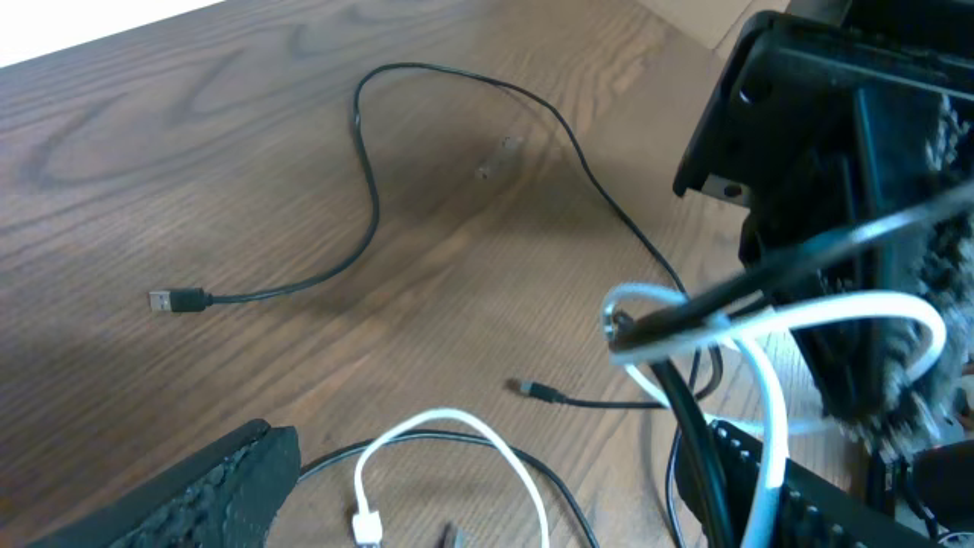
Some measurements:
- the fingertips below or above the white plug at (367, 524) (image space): above
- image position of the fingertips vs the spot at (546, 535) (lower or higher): higher
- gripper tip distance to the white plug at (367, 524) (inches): 9
